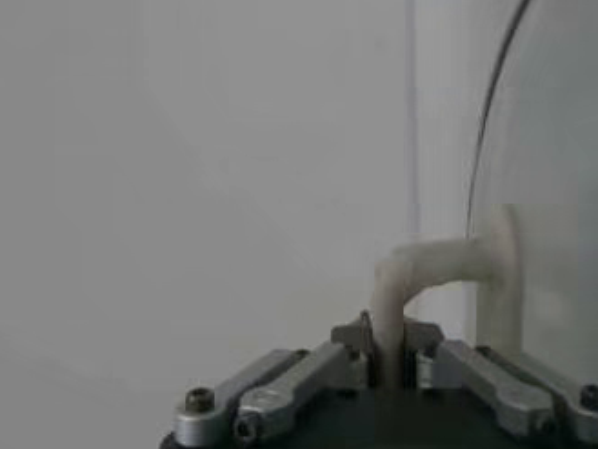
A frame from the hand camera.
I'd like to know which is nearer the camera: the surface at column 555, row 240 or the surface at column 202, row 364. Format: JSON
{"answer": "surface at column 555, row 240"}
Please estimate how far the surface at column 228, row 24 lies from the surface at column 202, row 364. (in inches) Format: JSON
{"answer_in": 12.2}
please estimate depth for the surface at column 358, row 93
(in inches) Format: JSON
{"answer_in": 21.5}
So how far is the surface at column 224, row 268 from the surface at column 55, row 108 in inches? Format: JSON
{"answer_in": 8.0}
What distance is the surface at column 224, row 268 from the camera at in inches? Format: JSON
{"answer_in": 22.1}
